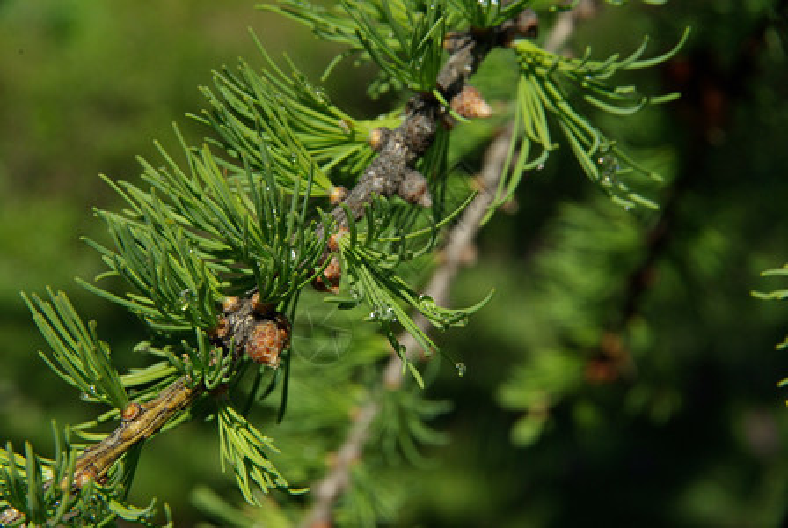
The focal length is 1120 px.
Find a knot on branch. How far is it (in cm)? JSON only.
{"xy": [254, 330], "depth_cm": 19.0}
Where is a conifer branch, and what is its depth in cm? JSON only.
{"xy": [435, 291], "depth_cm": 28.7}
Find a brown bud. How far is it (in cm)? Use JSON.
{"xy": [269, 340], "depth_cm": 18.9}
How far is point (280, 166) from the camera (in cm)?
19.5
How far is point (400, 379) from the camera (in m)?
0.28
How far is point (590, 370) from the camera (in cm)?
31.6
